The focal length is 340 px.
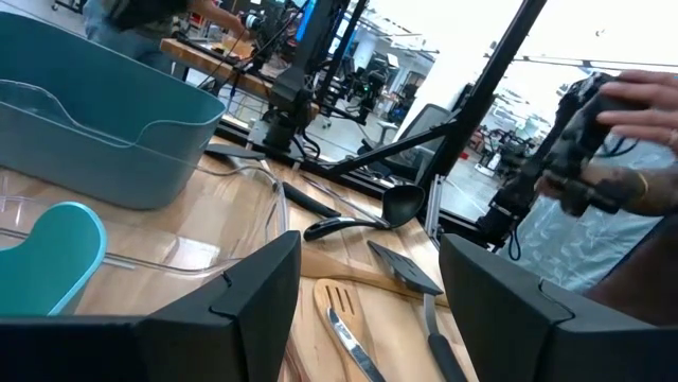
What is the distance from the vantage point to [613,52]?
367.4 centimetres

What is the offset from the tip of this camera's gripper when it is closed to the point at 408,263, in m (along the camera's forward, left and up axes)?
(0.437, -0.097, -0.092)

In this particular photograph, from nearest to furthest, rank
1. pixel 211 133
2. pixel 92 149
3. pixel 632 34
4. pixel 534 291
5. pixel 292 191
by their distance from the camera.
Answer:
pixel 534 291 < pixel 92 149 < pixel 211 133 < pixel 292 191 < pixel 632 34

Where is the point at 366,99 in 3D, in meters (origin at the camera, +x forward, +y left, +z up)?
(3.668, -0.264, 1.011)

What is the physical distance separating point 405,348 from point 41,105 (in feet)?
1.750

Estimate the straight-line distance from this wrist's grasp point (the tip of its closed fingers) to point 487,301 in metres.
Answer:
0.039

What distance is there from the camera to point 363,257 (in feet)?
1.677

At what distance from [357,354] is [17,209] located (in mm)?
322

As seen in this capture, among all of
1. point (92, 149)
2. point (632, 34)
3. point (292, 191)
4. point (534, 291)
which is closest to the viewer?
point (534, 291)

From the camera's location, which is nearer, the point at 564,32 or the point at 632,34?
the point at 632,34

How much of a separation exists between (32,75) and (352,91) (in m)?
3.311

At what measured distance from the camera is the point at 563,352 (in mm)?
56

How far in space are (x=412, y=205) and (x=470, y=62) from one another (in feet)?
13.243

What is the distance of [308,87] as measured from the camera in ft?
2.311

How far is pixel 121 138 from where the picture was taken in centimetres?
51.0

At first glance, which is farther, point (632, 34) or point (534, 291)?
point (632, 34)

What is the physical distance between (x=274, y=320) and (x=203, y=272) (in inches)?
10.92

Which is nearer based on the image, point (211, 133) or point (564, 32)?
point (211, 133)

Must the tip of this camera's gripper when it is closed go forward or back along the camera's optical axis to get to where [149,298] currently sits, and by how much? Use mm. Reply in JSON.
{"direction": "forward", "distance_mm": 164}

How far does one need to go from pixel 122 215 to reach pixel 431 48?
441.4 cm

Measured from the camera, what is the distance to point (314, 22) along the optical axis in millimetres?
644

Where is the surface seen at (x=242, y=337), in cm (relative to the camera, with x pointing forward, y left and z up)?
(6.0, 1.7, -2.5)

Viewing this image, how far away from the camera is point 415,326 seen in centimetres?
40.9

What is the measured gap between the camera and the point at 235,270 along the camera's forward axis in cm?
7.8

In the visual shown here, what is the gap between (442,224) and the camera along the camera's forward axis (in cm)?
95.6

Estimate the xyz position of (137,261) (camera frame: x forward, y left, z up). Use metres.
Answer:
(0.300, 0.180, -0.059)

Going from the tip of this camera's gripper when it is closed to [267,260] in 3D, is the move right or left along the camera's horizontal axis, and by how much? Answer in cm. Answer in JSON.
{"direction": "left", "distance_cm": 2.8}
